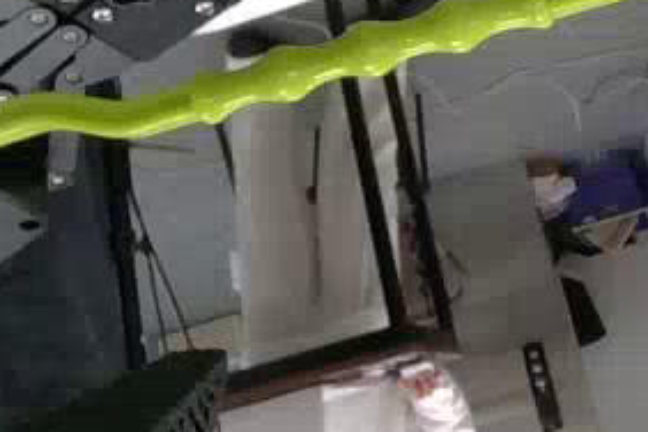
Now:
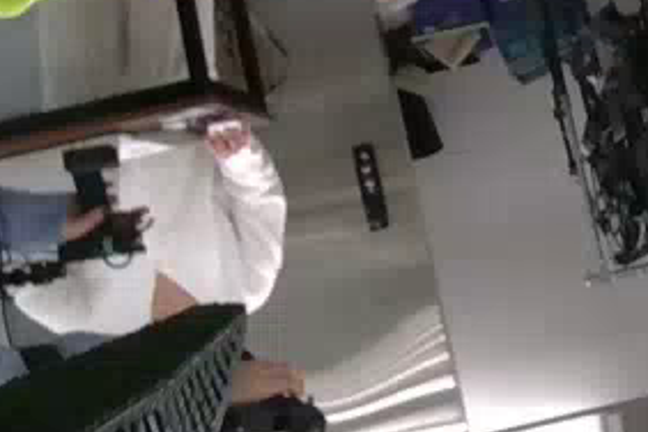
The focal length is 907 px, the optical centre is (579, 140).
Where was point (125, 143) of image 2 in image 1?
[327, 390]
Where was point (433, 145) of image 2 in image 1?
[596, 331]
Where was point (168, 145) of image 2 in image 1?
[365, 387]
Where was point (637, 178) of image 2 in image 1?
out of view
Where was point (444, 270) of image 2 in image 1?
out of view
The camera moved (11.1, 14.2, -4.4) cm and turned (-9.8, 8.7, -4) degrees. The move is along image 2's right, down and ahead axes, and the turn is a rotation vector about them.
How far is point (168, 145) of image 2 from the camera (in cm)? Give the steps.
Match in image 1: (365, 387)
Lens distortion: small
Corrected for the turn = (365, 387) rotated by (9.8, -8.7, 4) degrees = (210, 214)
Disparity in y = 214 - 145 = 69 px
Pixels from centre = 214 - 140 = 74 px
Depth = (focal length · move down - pixels from centre · move ahead) / disparity = (907 · 14.2 - 74 · (-4.4)) / 69 = (12879.4 - (-325.6)) / 69 = 13205 / 69 = 191.4 cm
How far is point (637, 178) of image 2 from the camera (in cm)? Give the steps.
Match in image 1: out of view, so can't triangulate
Depth by eye ≈ 326.3 cm
